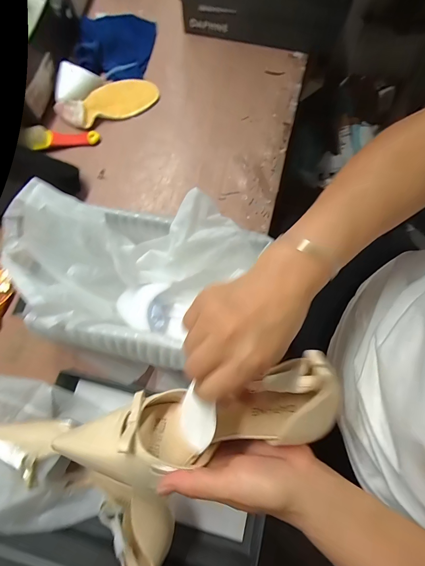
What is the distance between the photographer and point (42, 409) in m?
0.362

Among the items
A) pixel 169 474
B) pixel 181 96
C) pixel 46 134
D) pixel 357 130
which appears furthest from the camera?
pixel 357 130

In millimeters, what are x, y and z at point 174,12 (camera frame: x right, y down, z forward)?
(-76, -539, 570)

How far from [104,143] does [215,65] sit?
258mm

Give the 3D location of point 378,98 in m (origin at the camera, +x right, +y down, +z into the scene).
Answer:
(0.541, -0.600, 0.931)

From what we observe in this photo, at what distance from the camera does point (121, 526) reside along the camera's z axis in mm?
307

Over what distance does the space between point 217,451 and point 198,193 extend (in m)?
0.270

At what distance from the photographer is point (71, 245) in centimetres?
34.8

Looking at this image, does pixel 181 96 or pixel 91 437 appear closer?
pixel 91 437

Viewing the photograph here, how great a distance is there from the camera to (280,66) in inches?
21.47

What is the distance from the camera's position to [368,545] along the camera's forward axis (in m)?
0.212

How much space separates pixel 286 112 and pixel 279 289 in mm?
452

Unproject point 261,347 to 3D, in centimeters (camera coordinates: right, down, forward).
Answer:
(3.3, 4.3, 19.1)

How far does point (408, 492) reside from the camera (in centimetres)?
25.1

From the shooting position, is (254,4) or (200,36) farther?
(200,36)

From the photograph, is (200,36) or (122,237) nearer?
(122,237)

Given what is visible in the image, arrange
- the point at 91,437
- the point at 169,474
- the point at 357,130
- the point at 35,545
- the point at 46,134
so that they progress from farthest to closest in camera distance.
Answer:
the point at 357,130 > the point at 46,134 > the point at 35,545 > the point at 91,437 > the point at 169,474

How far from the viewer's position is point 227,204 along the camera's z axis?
1.581 ft

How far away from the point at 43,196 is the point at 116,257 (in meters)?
0.106

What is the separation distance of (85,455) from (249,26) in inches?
28.32

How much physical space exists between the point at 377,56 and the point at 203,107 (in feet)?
2.019

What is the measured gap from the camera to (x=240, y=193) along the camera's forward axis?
488 mm

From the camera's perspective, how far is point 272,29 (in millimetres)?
542
